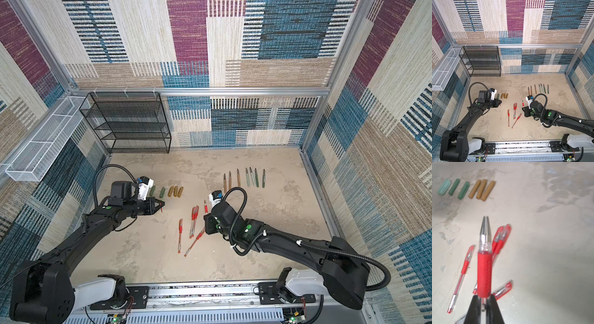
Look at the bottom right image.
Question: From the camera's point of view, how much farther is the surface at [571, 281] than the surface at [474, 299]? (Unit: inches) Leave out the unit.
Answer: 4.9

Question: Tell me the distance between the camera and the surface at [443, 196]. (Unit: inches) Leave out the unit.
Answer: 13.4

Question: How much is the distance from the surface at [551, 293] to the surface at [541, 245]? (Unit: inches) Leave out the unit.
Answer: 3.0

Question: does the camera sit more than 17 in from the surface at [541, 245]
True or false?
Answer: False

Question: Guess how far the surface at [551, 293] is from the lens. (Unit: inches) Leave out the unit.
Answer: 8.1

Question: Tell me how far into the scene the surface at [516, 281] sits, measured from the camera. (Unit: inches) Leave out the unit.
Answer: 8.6

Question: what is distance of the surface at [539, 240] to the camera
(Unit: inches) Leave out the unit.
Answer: 9.2

